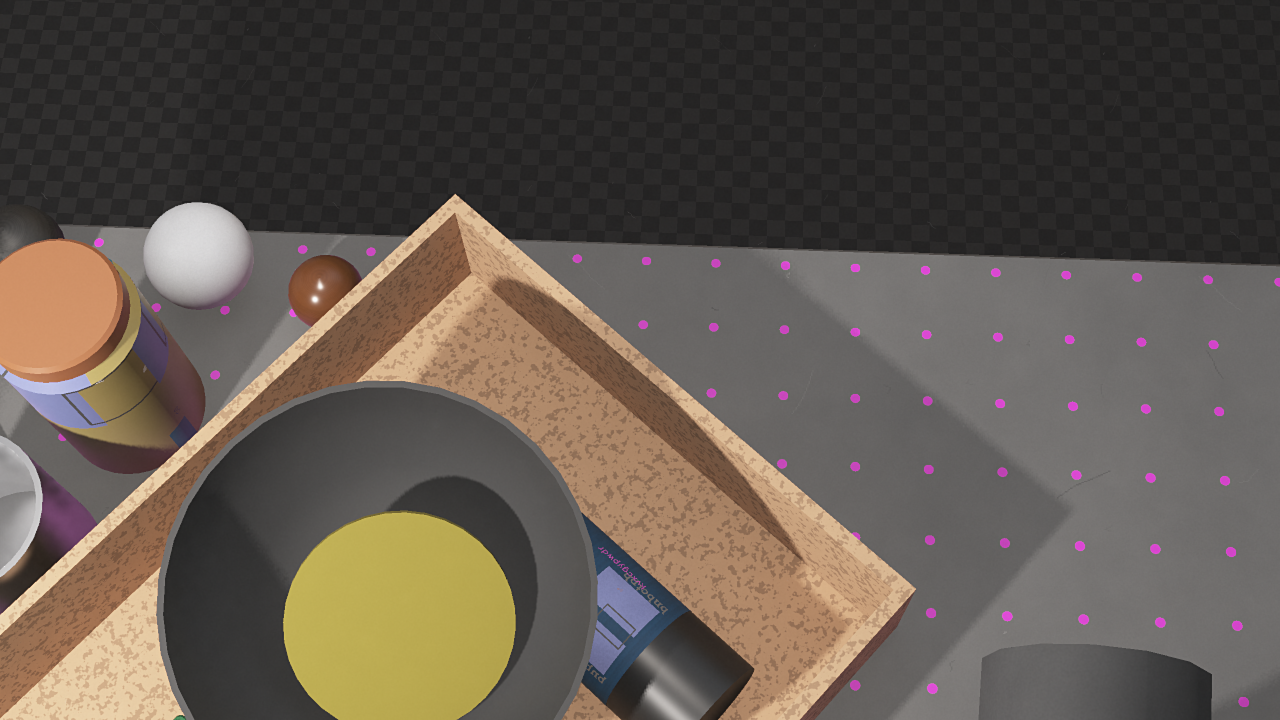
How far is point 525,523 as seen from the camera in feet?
2.59

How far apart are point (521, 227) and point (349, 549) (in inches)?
43.30

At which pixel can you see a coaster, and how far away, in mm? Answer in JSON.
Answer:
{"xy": [399, 619], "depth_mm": 771}

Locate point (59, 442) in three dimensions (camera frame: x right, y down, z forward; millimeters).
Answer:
(-304, 43, 894)

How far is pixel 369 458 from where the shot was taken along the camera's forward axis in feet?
2.62

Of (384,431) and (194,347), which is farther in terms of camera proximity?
(194,347)

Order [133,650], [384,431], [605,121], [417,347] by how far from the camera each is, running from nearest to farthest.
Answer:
[384,431] < [133,650] < [417,347] < [605,121]

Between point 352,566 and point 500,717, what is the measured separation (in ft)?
0.32

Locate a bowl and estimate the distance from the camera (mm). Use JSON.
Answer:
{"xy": [337, 483], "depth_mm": 802}

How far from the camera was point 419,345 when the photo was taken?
0.91 metres

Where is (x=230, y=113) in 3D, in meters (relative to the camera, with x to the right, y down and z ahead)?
(-0.456, -0.275, 1.901)

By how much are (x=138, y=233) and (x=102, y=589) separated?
212 mm

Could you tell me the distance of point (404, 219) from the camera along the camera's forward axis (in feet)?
6.06

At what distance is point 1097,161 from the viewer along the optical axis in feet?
6.08

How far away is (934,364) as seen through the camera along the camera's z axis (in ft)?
2.95

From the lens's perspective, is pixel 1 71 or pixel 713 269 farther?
pixel 1 71

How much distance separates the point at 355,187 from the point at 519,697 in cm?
116.9

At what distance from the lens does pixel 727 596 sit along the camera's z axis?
2.796ft

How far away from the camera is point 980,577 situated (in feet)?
2.81
